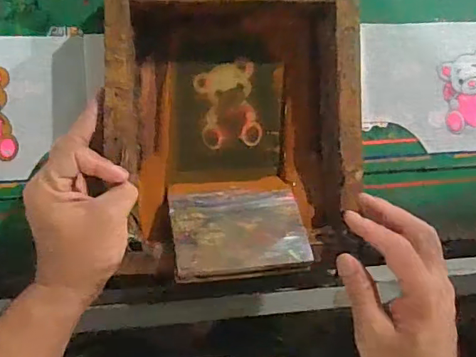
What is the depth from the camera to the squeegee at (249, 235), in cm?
43.2
